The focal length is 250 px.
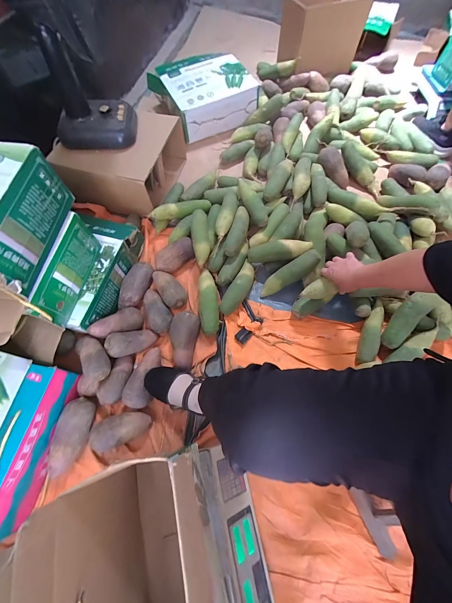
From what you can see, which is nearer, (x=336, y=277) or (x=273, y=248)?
(x=336, y=277)

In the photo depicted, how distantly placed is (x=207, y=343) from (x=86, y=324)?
332mm

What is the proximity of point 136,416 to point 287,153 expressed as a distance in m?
1.090

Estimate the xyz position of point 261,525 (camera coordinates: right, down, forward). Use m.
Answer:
(0.078, 0.500, 0.552)

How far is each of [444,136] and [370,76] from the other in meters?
0.502

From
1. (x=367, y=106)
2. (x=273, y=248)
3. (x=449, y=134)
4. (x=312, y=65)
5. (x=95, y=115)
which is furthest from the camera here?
(x=312, y=65)

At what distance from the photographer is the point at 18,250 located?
45.3 centimetres

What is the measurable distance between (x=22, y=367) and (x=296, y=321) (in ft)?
2.326

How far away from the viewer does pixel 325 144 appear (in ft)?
3.421

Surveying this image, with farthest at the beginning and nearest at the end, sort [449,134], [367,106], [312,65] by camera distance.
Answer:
[312,65]
[367,106]
[449,134]

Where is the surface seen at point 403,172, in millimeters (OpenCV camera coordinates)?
(696, -507, 969)

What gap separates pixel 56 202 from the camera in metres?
0.533

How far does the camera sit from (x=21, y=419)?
53.8 centimetres

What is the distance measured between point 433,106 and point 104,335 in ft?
5.880

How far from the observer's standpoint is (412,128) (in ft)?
3.656

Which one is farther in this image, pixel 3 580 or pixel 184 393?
pixel 184 393

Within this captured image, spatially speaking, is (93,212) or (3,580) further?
(93,212)

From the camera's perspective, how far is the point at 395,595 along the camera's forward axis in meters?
0.507

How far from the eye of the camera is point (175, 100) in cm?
103.9

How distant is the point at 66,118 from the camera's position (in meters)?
0.813

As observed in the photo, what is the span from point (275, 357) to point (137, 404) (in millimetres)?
390

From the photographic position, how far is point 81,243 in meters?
0.621

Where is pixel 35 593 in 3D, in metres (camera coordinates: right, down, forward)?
(-0.178, 0.273, 0.231)
